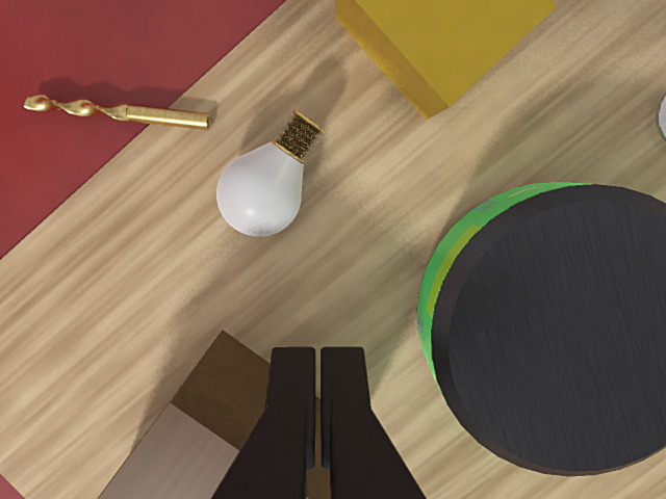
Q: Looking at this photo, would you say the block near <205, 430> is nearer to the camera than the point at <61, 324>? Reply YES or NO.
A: YES.
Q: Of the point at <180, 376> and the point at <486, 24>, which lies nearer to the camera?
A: point at <486, 24>
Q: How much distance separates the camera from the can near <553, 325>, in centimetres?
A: 14.4
